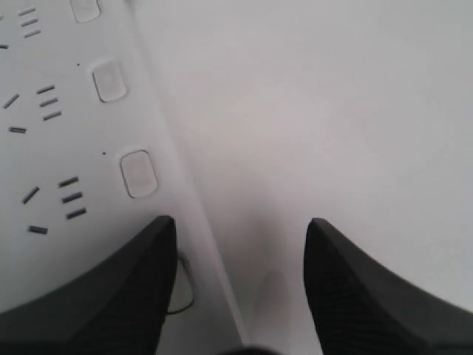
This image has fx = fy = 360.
Depth-wise, along the approach, the strip near (x=45, y=147) lies in front of the fingers by 25 millimetres.
The lateral and vertical move bringing the gripper in line with the strip near (x=45, y=147) is 69 millimetres left and 32 millimetres up.
